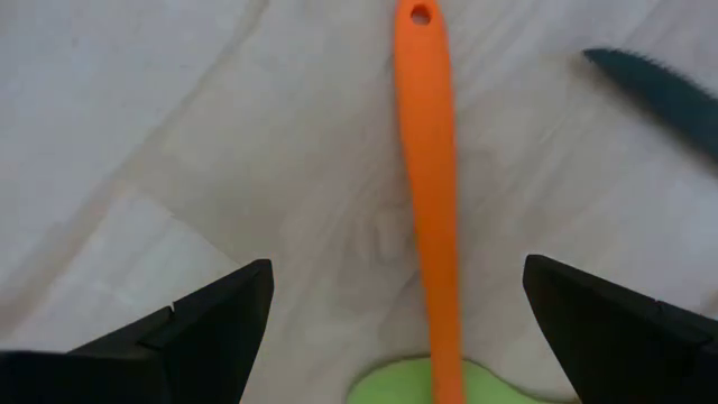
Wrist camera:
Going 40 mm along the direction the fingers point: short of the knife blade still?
no
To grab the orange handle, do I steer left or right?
right
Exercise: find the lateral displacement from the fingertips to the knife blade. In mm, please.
right by 85 mm
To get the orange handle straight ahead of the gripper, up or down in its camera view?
up
